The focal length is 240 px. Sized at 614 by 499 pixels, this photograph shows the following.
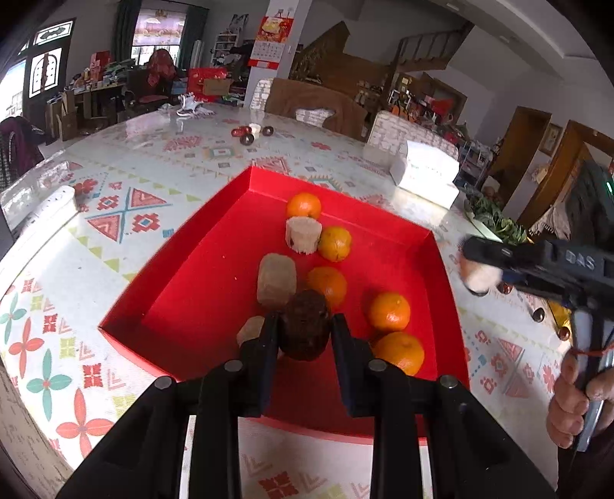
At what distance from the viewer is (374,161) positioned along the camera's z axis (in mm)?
526

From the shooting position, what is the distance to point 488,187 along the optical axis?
2776mm

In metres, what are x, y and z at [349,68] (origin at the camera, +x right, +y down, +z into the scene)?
(0.720, -3.156, 2.924)

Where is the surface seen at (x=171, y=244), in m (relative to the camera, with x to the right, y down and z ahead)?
(-0.095, -0.010, 0.147)

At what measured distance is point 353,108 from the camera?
781 millimetres

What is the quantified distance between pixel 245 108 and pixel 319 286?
757 mm

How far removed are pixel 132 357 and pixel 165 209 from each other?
17.4 centimetres

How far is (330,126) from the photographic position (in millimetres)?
808

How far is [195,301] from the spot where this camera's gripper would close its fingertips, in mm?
82

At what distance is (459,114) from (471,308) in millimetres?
5005

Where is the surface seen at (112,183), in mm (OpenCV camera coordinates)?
(-262, -103, 227)

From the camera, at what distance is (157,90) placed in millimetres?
2134

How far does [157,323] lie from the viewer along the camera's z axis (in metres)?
0.132

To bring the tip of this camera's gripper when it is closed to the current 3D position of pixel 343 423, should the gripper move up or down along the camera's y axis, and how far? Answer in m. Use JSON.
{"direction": "down", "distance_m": 0.066}

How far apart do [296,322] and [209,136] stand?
0.441 metres

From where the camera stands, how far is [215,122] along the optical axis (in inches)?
18.86

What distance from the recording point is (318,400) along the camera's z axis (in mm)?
127

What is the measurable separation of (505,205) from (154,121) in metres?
3.679

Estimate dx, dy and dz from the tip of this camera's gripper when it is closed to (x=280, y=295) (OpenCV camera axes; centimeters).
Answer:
(-1.7, -1.1, 2.5)

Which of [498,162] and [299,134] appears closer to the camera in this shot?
[299,134]

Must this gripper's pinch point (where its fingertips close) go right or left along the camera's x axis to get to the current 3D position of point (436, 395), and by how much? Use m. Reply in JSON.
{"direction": "right", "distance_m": 0.045}

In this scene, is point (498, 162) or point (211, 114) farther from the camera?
point (498, 162)

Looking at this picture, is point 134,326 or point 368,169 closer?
point 134,326

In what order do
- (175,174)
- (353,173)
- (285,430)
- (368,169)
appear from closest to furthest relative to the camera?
(285,430) → (175,174) → (353,173) → (368,169)

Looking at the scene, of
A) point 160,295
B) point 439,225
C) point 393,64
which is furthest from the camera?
point 393,64

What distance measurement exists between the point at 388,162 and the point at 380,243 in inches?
16.12

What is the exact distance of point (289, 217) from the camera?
0.232 meters
